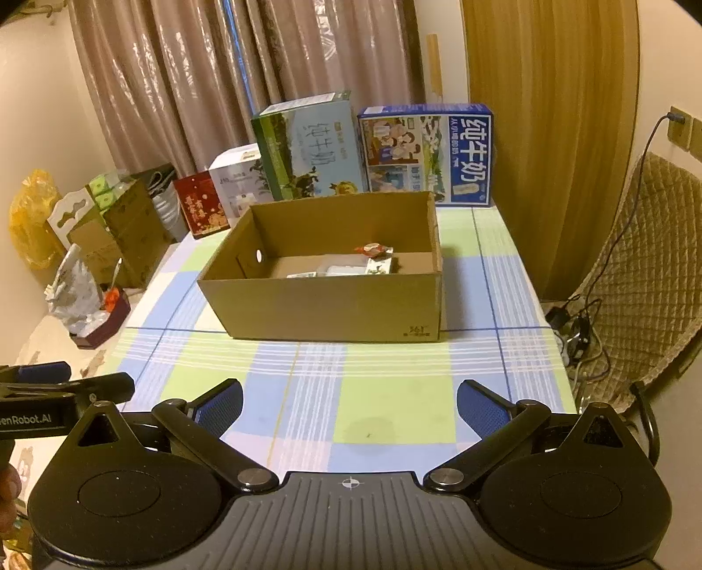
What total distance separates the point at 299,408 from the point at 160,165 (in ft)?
5.871

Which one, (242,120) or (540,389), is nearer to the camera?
(540,389)

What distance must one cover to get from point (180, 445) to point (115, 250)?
1375 mm

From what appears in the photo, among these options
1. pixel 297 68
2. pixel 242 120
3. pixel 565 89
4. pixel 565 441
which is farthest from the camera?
pixel 242 120

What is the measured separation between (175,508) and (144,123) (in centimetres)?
202.7

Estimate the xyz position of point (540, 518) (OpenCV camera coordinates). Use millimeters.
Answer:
(33, 37, 40)

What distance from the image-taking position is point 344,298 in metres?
0.407

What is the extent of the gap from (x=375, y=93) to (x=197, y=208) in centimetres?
105.7

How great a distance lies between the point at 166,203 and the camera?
1.433 metres

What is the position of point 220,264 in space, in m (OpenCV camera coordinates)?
(-0.201, -0.060, 0.482)

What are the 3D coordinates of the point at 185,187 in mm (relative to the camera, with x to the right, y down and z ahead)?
(-389, -276, 674)

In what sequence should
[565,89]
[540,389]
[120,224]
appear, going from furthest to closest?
[120,224], [565,89], [540,389]

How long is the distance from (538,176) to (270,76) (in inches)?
47.65

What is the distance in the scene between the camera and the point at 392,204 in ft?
1.726

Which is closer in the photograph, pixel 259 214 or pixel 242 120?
pixel 259 214

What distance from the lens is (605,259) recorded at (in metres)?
0.705

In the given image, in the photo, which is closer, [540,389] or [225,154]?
[540,389]

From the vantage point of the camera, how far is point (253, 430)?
0.392 m

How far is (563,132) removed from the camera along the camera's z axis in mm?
598

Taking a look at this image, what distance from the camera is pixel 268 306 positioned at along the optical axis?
0.441 metres

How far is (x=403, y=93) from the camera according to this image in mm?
1257

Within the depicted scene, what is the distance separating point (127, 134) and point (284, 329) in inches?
73.78

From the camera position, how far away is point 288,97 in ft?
4.283
